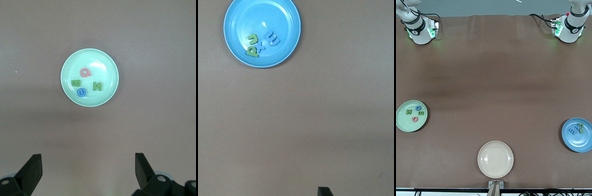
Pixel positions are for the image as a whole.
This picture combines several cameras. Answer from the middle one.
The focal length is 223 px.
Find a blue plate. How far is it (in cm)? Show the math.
Pixel: (279, 10)
Endpoints: (223, 27), (300, 27)
Size in the image = 300 - 223 = 77 px
True size: about 19.8 cm
Distance from the camera = focal length * true size / size in the image = 223 * 19.8 / 77 = 57.3 cm
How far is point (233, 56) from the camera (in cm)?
60.6
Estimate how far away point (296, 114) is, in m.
0.62
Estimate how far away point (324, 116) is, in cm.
61.9
